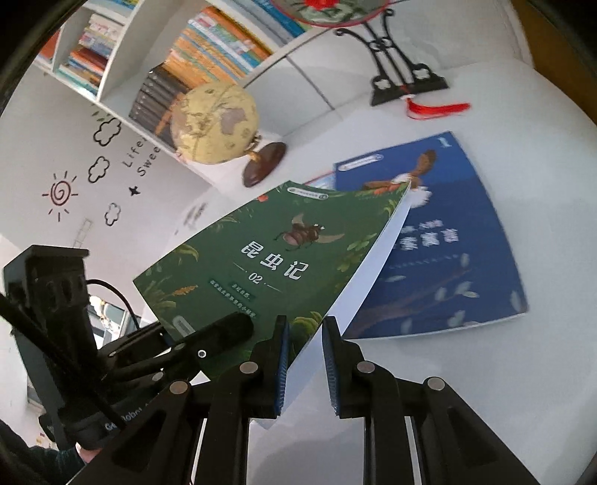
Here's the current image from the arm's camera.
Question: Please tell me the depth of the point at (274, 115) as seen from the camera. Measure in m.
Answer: 0.476

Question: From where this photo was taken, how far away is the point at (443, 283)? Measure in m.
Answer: 0.152

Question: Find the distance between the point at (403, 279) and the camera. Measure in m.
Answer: 0.173

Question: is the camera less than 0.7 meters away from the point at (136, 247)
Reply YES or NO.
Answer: NO

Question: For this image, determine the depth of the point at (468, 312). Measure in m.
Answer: 0.131

